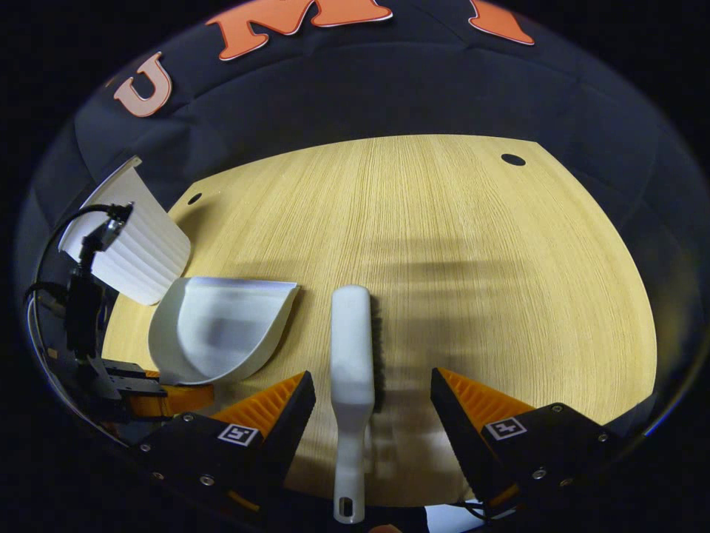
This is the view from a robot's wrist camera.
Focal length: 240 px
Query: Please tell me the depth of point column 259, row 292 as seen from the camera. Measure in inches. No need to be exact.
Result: 11
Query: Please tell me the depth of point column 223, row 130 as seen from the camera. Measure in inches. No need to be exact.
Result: 18
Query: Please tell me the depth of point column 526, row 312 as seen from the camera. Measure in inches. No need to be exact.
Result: 8
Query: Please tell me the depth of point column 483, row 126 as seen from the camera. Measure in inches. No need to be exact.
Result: 16
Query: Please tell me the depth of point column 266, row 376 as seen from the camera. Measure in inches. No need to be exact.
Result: 8
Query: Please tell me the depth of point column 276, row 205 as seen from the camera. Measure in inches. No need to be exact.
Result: 15
